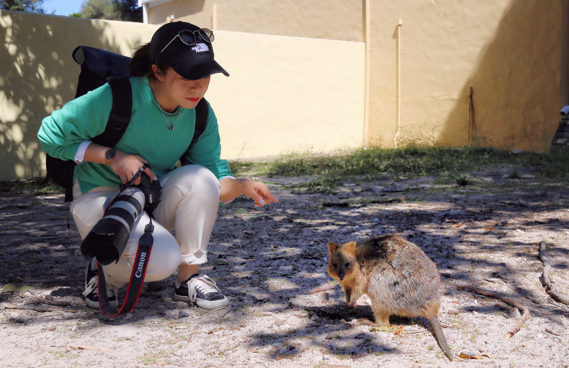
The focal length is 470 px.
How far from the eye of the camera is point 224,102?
9.02 m

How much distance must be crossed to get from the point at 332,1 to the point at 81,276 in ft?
29.8

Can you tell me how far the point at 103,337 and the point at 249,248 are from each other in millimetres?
1656

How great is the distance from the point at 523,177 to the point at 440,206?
1.99m

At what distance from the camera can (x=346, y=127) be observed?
1055 centimetres

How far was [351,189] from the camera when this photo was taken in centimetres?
605

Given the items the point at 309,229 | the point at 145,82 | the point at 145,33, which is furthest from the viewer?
the point at 145,33

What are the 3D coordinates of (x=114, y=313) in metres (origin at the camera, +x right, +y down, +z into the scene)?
(-0.87, 0.66, 2.43)

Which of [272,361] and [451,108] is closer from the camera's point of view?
[272,361]

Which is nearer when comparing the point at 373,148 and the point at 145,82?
the point at 145,82

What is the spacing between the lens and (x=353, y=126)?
10.7 m

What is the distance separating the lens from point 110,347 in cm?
222

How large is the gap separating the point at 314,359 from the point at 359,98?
29.8 feet

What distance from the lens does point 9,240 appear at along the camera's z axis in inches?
160

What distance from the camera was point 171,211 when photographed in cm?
269

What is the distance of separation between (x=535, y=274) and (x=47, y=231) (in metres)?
4.01

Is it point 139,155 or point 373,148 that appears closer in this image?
point 139,155

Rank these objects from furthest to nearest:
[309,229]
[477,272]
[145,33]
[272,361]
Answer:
[145,33]
[309,229]
[477,272]
[272,361]

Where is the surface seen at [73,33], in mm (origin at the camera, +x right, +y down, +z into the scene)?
(-3341, -2393, 7535)

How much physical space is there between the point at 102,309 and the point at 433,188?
4.35 m

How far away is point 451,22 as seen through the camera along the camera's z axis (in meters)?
9.16

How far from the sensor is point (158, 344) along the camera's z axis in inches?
89.7

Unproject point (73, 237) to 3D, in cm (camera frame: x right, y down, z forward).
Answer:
(-185, 47, 418)
